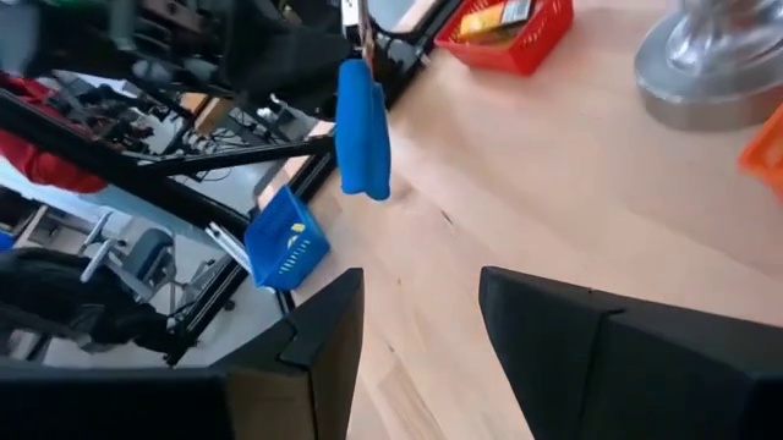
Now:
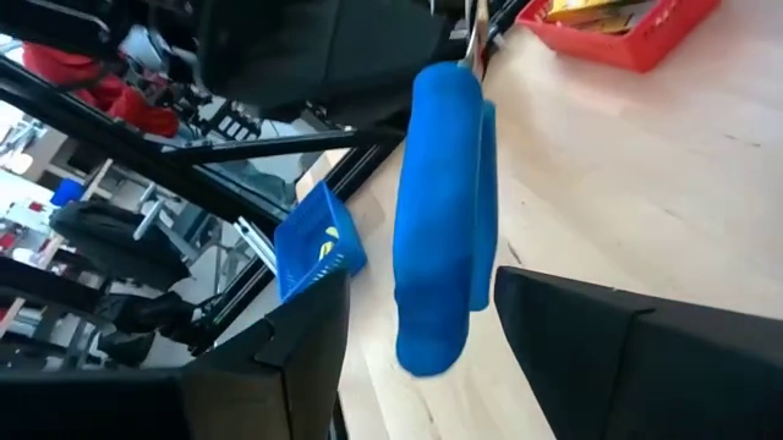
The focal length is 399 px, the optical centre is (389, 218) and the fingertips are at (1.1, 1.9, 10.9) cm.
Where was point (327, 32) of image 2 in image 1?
[292, 48]
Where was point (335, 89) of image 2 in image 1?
[297, 77]
